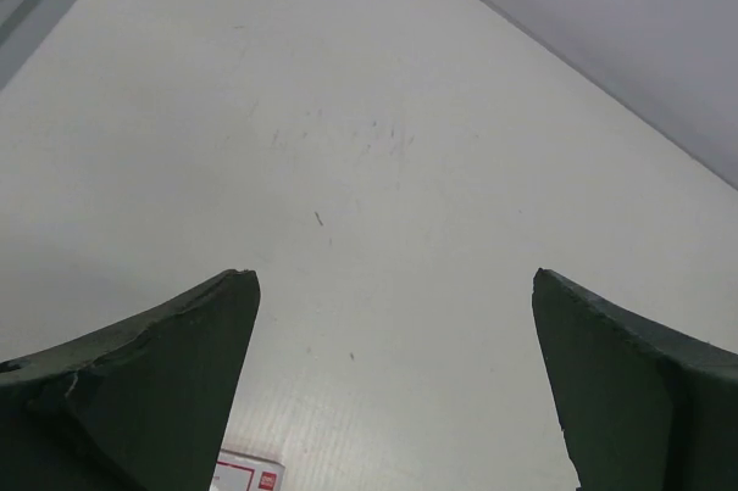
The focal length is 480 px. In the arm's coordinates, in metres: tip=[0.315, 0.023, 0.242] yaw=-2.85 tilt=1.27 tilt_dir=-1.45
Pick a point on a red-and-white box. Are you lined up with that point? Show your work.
Red-and-white box: pixel (245, 480)
Where the gripper would land if it went straight down: (240, 338)
Gap right in the picture ≈ 0.011 m
Gap up in the picture ≈ -0.089 m
Picture right, in the arm's axes = (cos(yaw), sin(yaw)) = (cos(-2.85), sin(-2.85)) = (-0.958, -0.287)
Picture up, in the arm's axes = (-sin(yaw), cos(yaw)) = (0.287, -0.958)
Move = gap right · picture right + gap up · picture up = 0.011 · (-0.958, -0.287) + (-0.089) · (0.287, -0.958) = (-0.036, 0.082) m
New position = tip + move = (0.315, 0.023) + (-0.036, 0.082) = (0.279, 0.105) m
Length of the move = √((-0.036)² + 0.082²) = 0.090 m
Lined up (within 0.02 m)? 0.090 ≥ 0.02, so no
